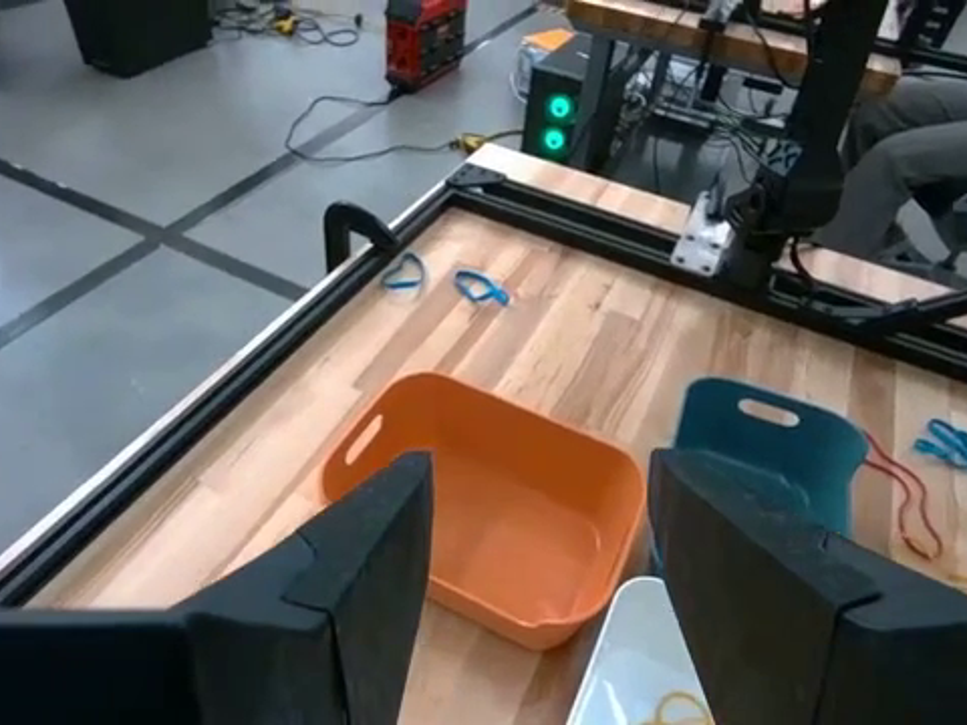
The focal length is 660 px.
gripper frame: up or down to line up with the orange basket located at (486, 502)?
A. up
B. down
B

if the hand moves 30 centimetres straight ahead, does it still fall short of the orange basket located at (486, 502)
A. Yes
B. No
A

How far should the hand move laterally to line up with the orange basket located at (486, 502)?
left: 1.4 centimetres

